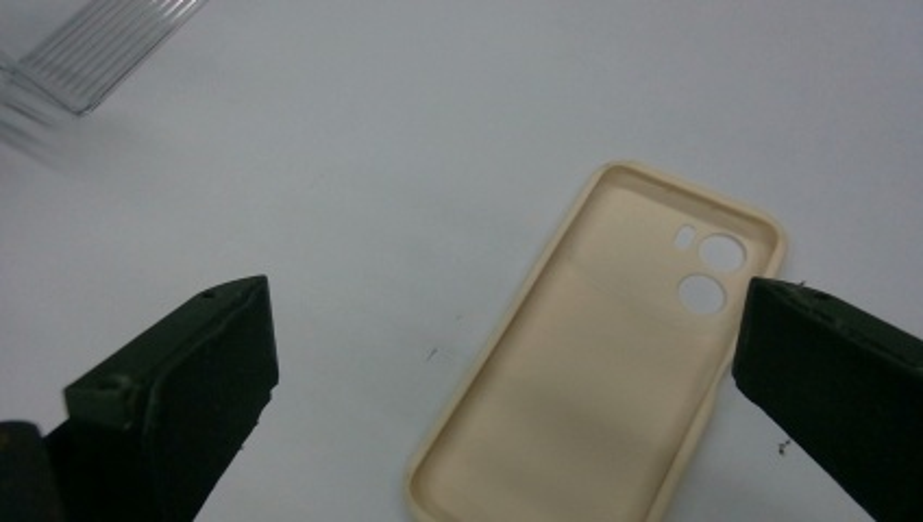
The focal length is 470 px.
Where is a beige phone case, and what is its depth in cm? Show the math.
Position in the image: (562, 440)
Edges: (500, 323), (704, 421)
Size in the image = √((704 − 500)² + (421 − 323)²) = 226 px
Actual size ≈ 8.0 cm
Depth = focal length × actual size ÷ size in the image = 470 × 8.0 ÷ 226 = 16.6 cm
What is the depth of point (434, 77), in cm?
26.3
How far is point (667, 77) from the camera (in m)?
0.24
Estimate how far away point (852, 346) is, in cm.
6.8
